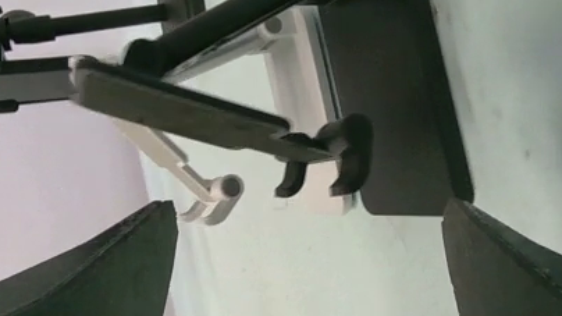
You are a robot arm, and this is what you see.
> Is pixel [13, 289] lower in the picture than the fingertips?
yes
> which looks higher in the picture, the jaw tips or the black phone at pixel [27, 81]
the black phone at pixel [27, 81]
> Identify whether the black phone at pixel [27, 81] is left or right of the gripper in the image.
left
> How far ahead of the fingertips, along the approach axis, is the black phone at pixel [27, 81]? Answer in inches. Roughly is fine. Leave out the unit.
9
